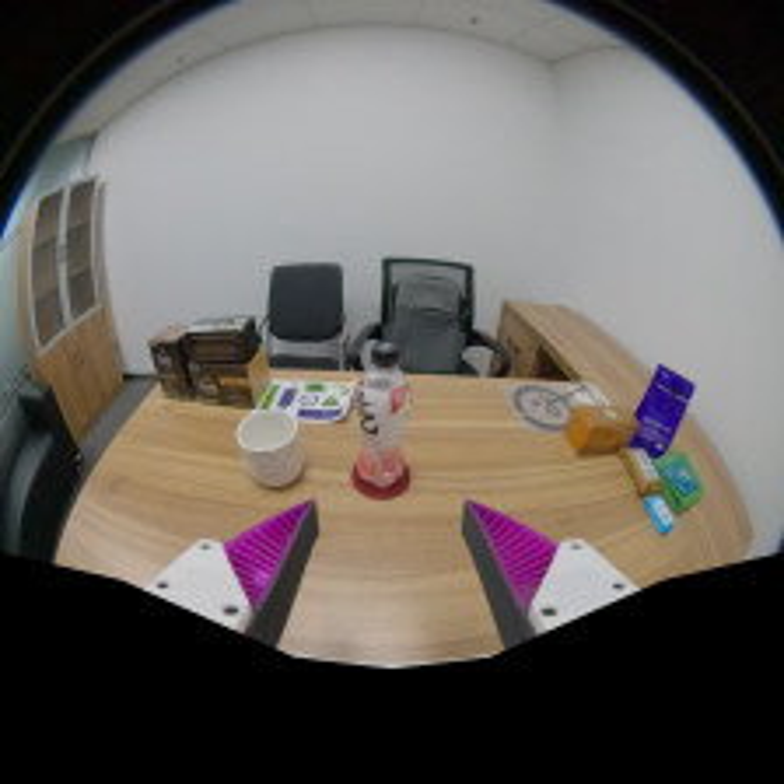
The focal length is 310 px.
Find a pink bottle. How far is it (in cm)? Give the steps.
Pixel: (383, 397)
Edge pixels: (362, 416), (407, 416)
Apparent size = 407 - 362 = 45 px
Actual size: about 5.4 cm
Distance = focal length * actual size / apparent size = 310 * 5.4 / 45 = 37.2 cm
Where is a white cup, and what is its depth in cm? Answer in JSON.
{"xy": [281, 453], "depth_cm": 37.4}
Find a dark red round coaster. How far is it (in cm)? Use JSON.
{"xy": [383, 495], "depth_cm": 42.1}
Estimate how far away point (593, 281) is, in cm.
123.8
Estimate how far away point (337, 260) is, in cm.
157.2
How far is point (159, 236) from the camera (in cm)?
132.7
